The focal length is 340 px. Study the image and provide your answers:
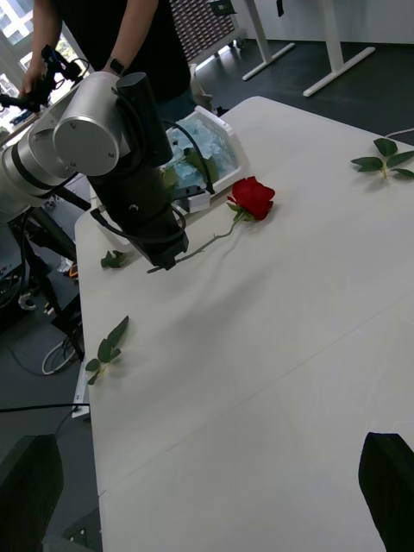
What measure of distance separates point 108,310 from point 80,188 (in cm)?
339.0

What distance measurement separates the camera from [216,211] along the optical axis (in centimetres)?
76.6

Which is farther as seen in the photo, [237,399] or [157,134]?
[237,399]

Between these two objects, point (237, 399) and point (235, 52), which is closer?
point (237, 399)

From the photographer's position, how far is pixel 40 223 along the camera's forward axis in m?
1.146

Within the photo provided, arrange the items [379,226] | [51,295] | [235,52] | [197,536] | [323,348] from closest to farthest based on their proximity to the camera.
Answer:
[197,536]
[323,348]
[379,226]
[51,295]
[235,52]

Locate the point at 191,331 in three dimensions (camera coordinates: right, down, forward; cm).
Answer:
(-1.8, 9.2, 57.2)

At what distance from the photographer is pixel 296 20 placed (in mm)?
3123

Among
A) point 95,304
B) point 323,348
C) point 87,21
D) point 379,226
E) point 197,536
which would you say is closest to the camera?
point 197,536

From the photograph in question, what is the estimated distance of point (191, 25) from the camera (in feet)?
12.985

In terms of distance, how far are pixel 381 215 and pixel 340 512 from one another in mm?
421

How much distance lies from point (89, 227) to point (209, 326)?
25.69 inches

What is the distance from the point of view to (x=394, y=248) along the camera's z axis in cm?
49.0

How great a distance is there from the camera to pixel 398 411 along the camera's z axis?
0.360 meters

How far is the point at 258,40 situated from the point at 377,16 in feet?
3.955

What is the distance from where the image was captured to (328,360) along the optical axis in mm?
432

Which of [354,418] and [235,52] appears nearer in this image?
[354,418]

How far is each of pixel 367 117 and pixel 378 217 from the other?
1858 millimetres

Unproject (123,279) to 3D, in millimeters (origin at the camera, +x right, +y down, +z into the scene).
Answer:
(-180, 4, 772)

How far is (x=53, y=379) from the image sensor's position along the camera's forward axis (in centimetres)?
186.4

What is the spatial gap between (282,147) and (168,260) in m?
0.484

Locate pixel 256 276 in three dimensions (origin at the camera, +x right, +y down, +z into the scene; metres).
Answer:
(0.092, -0.001, 0.583)

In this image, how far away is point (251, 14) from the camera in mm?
3079
